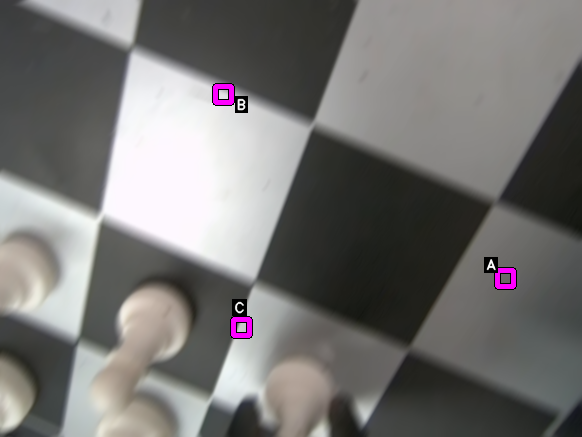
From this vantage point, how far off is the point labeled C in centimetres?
About 10.2 cm.
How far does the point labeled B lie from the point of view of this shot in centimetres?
About 7.9 cm.
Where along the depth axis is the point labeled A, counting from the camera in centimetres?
About 8.7 cm.
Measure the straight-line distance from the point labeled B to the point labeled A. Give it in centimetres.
About 6.3 cm.
